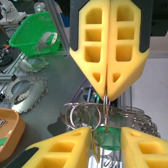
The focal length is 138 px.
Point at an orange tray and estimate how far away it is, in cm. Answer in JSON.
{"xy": [3, 134], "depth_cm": 47.8}
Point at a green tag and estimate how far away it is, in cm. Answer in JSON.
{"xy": [111, 138], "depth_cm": 10.8}
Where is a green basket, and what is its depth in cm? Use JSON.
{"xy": [34, 33], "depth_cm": 90.5}
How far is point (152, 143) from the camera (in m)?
0.070
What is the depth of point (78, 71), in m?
0.647
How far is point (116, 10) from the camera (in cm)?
8.3
